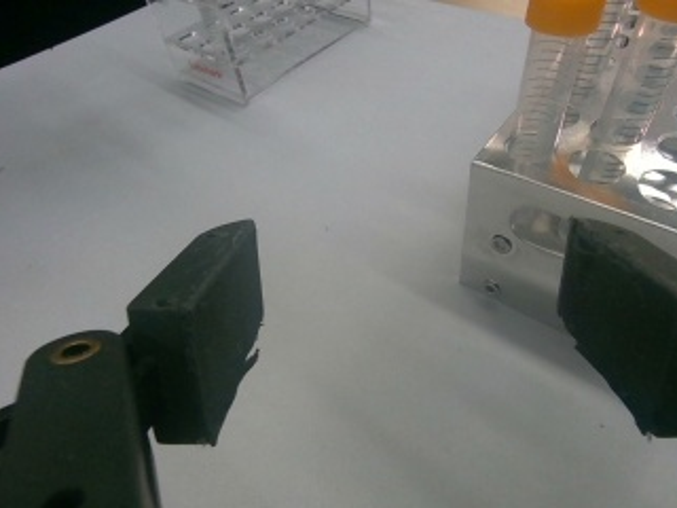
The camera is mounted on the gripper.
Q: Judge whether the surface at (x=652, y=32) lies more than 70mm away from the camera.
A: Yes
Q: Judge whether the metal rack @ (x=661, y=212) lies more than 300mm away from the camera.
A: No
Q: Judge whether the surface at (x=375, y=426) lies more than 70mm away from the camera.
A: Yes
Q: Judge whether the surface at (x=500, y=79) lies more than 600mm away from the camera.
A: No
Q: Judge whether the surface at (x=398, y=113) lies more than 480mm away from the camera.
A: No
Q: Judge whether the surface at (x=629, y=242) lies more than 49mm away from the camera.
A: Yes
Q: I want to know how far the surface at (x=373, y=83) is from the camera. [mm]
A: 343
